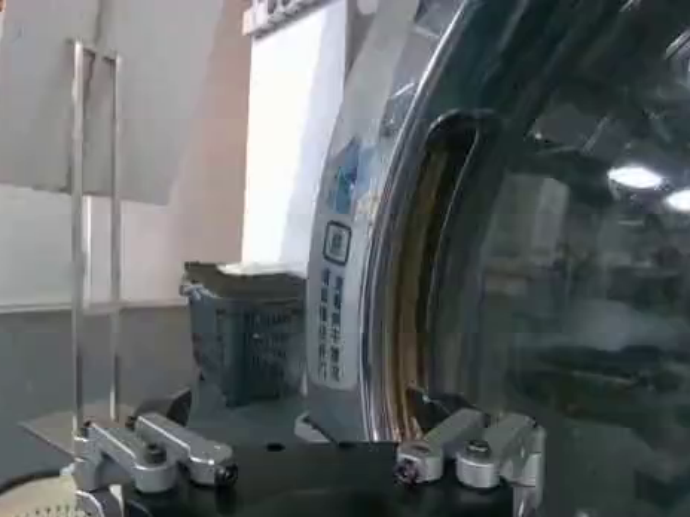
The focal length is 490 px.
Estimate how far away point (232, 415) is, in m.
1.537
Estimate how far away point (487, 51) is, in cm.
19.7
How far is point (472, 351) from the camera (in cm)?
26.5
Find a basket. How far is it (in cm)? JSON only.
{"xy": [246, 308], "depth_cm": 154.8}
